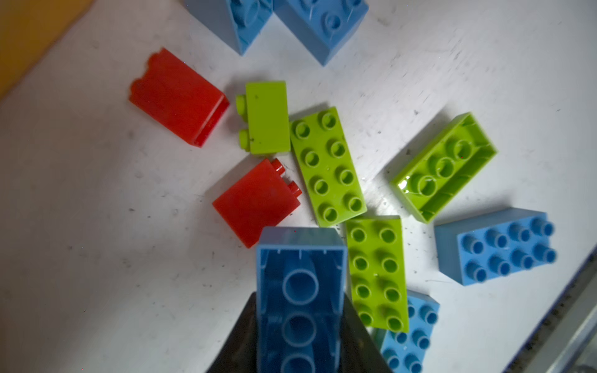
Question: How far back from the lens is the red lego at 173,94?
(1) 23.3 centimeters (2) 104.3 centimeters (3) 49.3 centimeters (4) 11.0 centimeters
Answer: 4

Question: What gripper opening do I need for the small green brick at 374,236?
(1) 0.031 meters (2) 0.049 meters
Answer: 1

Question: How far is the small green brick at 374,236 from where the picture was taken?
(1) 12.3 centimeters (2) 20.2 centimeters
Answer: 1

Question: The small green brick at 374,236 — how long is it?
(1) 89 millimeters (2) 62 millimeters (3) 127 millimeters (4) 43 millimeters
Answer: 2

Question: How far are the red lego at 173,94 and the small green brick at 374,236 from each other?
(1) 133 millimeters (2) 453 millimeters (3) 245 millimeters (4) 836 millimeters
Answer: 1

